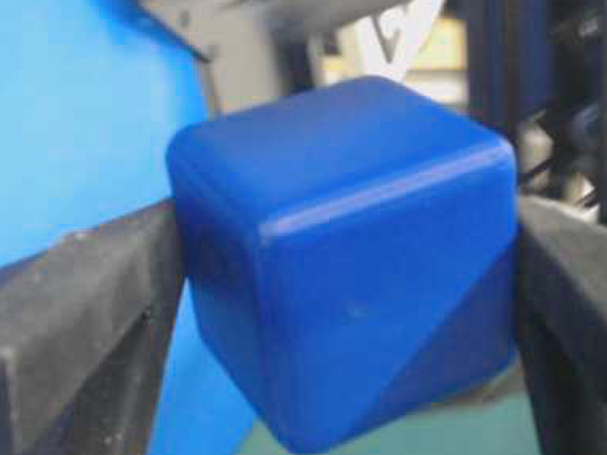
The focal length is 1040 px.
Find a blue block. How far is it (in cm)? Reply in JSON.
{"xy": [349, 227], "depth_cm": 12.7}
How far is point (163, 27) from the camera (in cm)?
59.2
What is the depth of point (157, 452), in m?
0.622
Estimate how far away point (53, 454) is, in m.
0.120
